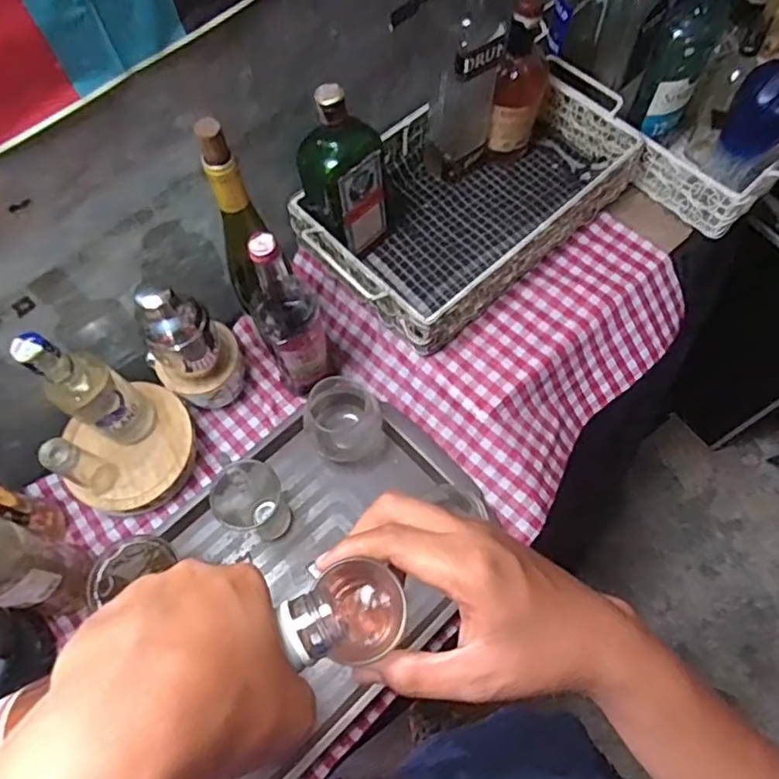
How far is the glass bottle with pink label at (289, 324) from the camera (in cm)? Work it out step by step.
Endpoints: (249, 238), (326, 377)
Actual size ≈ 17.4 cm
Apparent size = √((326 - 249)² + (377 - 238)²) = 159 px
Focal length ≈ 600 px
Depth = focal length × actual size / apparent size = 600 × 17.4 / 159 = 65.7 cm
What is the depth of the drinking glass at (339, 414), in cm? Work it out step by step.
Endpoints: (343, 376), (343, 464)
Actual size ≈ 10.6 cm
Apparent size = 464 - 376 = 88 px
Depth = focal length × actual size / apparent size = 600 × 10.6 / 88 = 72.3 cm
